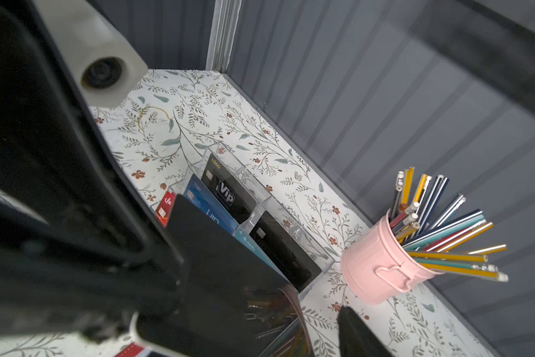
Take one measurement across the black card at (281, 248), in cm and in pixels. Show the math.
Real span ≈ 8.6 cm
Opposite edges: (257, 222), (310, 281)
Span in the image = √((310 - 257)² + (281 - 222)²) = 79 px
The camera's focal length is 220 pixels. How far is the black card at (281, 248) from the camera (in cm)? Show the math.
Distance = focal length × real span / span in the image = 220 × 8.6 / 79 = 23.9 cm
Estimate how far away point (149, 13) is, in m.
0.495
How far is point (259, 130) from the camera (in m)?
0.527
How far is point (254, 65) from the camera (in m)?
0.606
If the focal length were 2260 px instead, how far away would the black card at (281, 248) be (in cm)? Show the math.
Distance = focal length × real span / span in the image = 2260 × 8.6 / 79 = 246.0 cm
